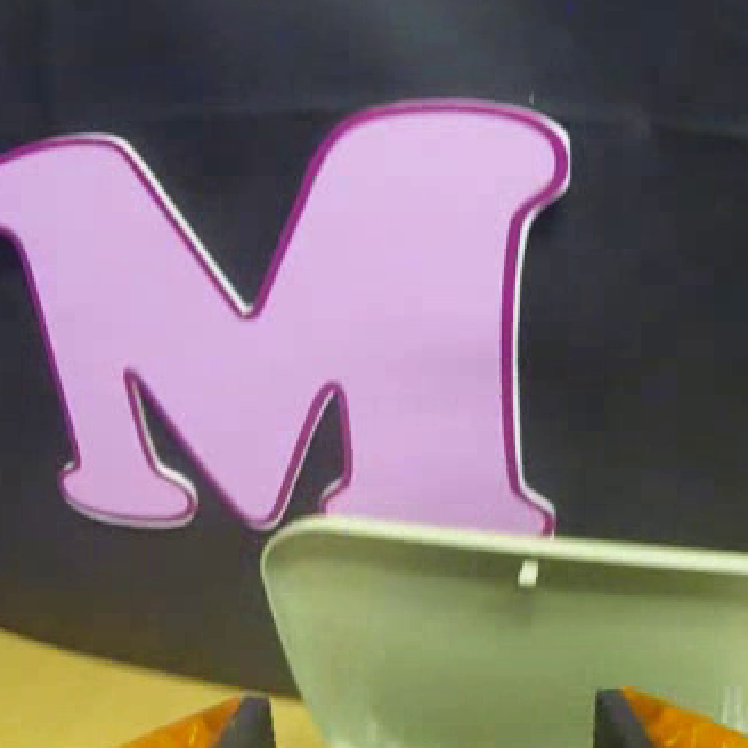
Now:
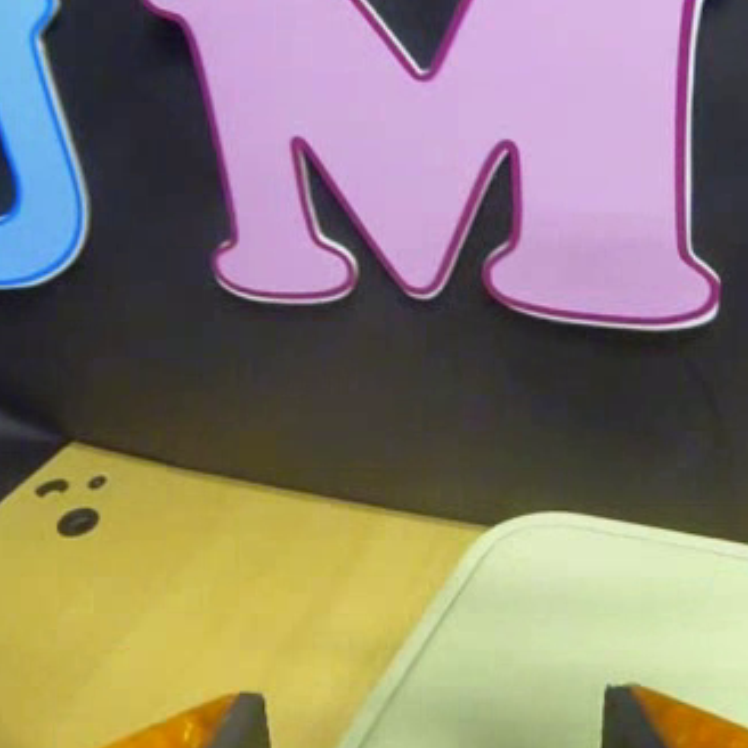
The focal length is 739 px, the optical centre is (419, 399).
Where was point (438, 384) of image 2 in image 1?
hidden
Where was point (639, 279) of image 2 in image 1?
[475, 515]
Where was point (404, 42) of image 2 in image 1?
[228, 276]
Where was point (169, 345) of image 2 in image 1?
[30, 541]
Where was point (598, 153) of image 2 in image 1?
[425, 396]
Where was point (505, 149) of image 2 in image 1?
[332, 390]
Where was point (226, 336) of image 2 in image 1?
[83, 539]
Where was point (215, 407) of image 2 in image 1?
[78, 598]
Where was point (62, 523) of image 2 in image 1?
out of view
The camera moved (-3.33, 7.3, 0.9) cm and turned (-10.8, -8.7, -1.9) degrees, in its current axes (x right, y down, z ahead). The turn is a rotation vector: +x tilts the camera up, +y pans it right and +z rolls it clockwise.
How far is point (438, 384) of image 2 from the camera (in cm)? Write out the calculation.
Same point in image 1: hidden, so can't triangulate
Depth by eye ≈ 56.8 cm
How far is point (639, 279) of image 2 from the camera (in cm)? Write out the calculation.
Same point in image 1: (475, 515)
Lens distortion: too large to triangulate
Depth by eye ≈ 43.2 cm
